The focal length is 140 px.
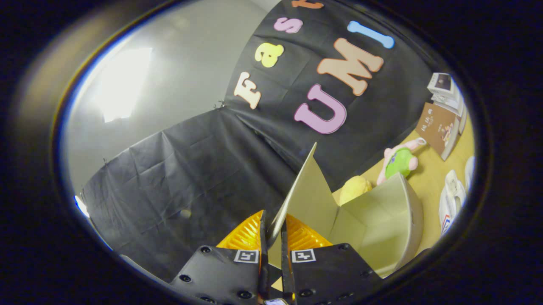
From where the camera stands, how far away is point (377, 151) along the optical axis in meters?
0.70

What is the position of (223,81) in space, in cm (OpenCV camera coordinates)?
(-57.0, -96.6, 123.4)

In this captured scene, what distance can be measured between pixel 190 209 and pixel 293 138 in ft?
3.00

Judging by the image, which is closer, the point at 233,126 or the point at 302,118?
the point at 302,118

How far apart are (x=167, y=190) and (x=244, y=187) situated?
1.681ft

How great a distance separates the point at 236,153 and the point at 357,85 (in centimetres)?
99.8

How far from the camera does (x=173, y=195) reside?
642mm

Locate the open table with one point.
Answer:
(428,178)

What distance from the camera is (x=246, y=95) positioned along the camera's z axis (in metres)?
1.14

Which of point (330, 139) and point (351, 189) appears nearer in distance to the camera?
point (351, 189)

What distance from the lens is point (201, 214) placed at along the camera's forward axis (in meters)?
0.65

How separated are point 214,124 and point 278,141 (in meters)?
0.61

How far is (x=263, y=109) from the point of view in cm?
110.2

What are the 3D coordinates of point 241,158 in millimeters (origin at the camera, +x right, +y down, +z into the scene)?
(-256, 2, 1026)

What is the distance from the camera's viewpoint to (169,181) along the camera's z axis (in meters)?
0.68

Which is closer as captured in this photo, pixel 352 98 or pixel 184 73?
pixel 352 98

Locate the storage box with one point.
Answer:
[382,220]

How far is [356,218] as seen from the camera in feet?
1.09

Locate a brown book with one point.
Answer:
(437, 127)

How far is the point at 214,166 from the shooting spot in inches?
35.18
